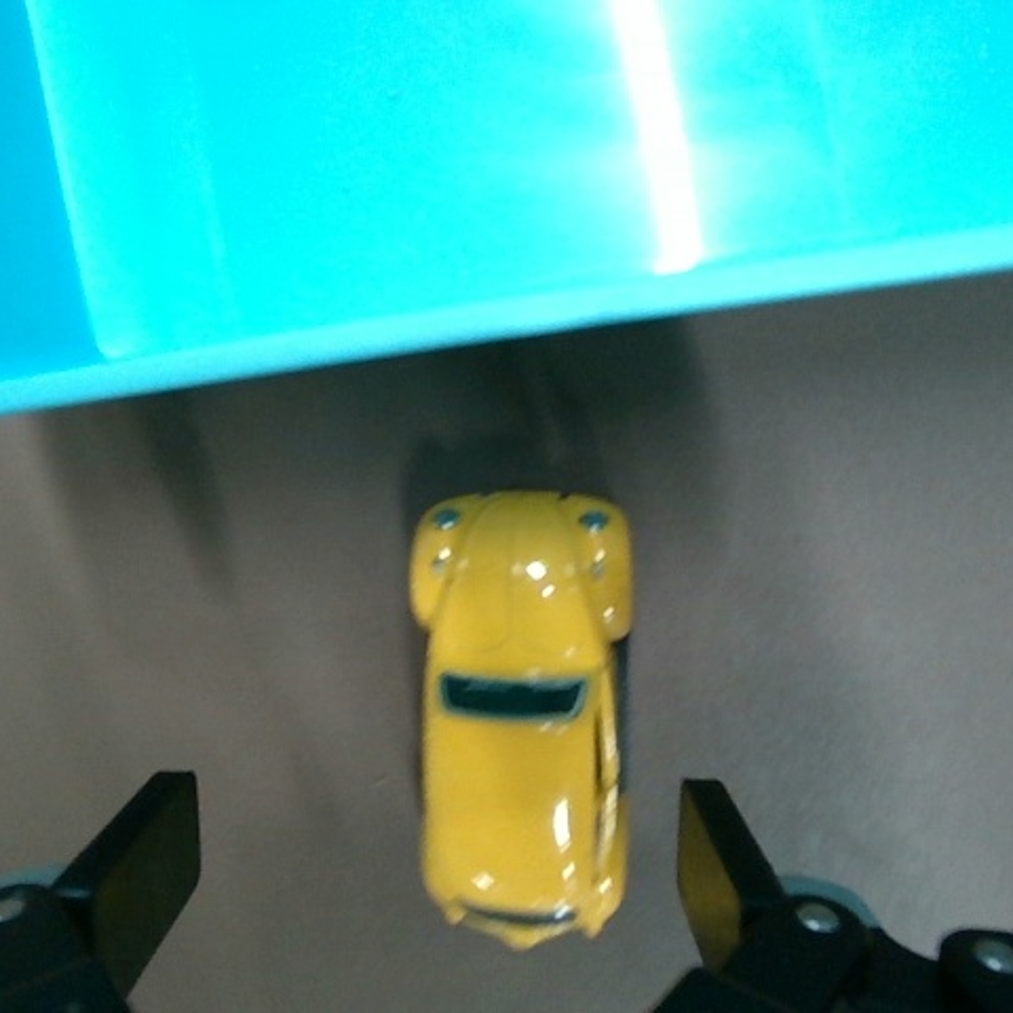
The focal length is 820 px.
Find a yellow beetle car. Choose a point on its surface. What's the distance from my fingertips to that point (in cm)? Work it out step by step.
Where the fingertips would meet: pixel (440, 824), depth ≈ 16.4 cm
Yellow beetle car: pixel (522, 708), depth ≈ 16.6 cm
Forward = object depth − fingertip depth = 16.6 − 16.4 = 0.2 cm
Right of the fingertips ≈ 1.6 cm
Down from the fingertips ≈ -2.3 cm
Total distance = √(forward² + right² + down²) = √(0.2² + 1.6² + (-2.3)²) = 2.8 cm
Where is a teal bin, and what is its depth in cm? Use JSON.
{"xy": [336, 188], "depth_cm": 18.5}
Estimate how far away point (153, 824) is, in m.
0.132
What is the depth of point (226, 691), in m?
0.209
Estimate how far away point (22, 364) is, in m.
0.166
